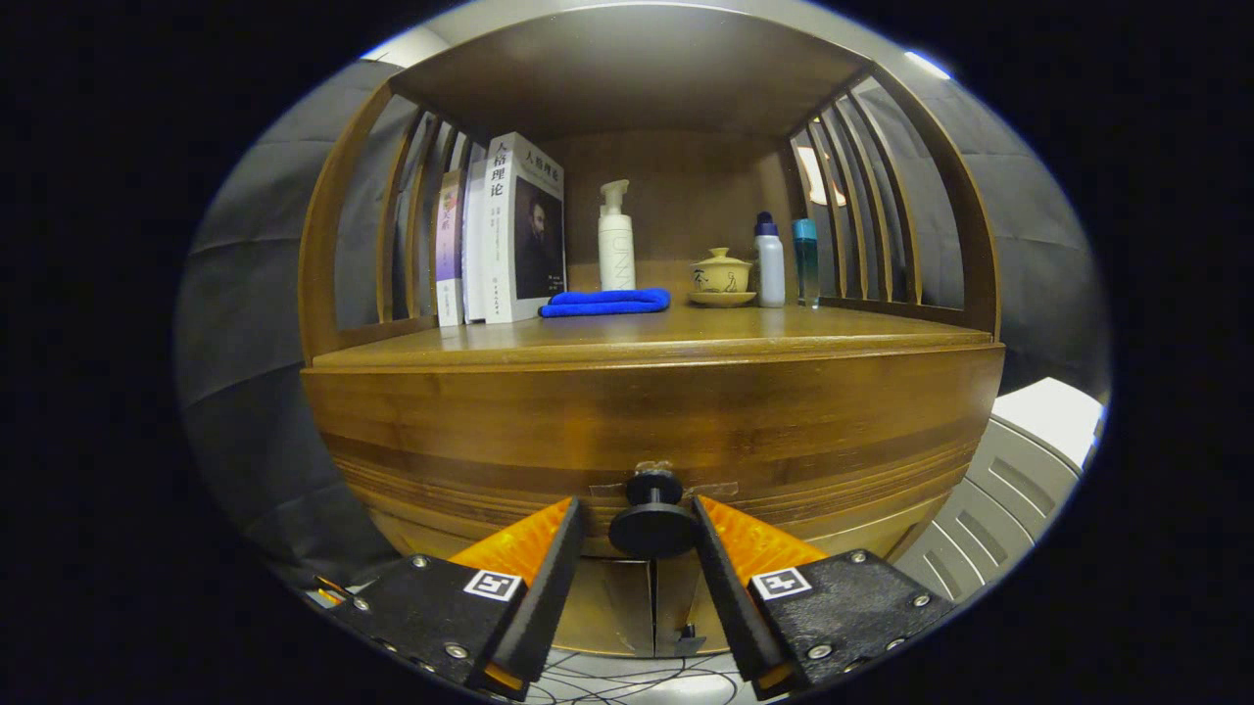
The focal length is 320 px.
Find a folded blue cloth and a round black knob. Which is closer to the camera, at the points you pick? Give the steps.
Folded blue cloth: at (605, 303), depth ≈ 33.2 cm
Round black knob: at (652, 524), depth ≈ 10.8 cm
Comparison: 10.8 < 33.2
Closer to the camera: round black knob
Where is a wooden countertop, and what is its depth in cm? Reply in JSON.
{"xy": [784, 339], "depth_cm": 13.6}
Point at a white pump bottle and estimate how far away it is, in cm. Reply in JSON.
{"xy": [615, 239], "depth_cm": 35.9}
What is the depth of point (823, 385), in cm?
13.0
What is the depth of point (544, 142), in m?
0.412
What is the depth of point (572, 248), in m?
0.464
